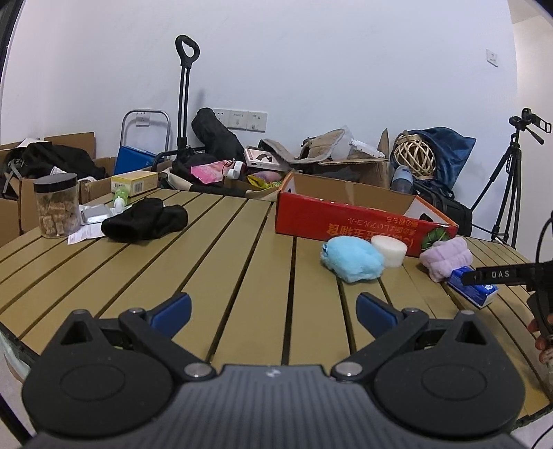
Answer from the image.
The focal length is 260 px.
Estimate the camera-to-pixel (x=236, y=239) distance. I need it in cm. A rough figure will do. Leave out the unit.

40

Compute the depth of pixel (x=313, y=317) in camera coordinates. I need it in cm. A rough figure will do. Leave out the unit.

25

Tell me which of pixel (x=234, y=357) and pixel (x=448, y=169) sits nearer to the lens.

pixel (x=234, y=357)

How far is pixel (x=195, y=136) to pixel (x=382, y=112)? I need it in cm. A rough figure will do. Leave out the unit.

87

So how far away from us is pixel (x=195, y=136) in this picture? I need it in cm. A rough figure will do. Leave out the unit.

110

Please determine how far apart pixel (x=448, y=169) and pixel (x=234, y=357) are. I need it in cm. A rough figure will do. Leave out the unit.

107

